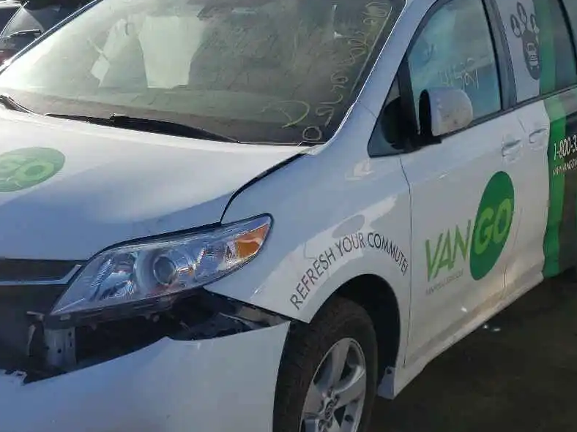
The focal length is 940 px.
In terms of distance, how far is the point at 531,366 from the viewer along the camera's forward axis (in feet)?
15.8

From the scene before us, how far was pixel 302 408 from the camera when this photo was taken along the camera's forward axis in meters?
2.97

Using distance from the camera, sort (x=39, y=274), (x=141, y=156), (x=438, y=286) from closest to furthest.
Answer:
(x=39, y=274) → (x=141, y=156) → (x=438, y=286)

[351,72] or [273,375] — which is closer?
[273,375]

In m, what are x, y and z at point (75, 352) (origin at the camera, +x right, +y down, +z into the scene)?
(-0.59, 0.38, 2.57)

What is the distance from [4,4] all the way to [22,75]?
9.42m

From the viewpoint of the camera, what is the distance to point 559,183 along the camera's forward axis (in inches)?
202

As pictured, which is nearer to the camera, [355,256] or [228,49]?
[355,256]

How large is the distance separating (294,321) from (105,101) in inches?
54.5

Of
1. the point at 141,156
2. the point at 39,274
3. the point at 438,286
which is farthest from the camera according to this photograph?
the point at 438,286

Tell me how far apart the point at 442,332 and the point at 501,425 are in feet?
1.75

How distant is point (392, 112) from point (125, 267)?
1.40 meters

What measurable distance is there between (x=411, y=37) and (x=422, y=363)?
4.31 ft

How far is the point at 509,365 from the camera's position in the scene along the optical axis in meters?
4.83

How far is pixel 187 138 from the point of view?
3.31m

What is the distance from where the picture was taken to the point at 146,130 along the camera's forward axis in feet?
11.2

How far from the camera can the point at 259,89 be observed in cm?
365

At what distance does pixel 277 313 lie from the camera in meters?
2.80

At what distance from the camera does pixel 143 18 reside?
13.8 ft

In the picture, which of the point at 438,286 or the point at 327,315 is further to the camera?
the point at 438,286

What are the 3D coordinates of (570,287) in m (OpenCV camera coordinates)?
(1.79, 0.46, 6.12)

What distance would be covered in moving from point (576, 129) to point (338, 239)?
2668 millimetres

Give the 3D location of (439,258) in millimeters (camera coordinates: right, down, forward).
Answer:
(602, 171, 3812)
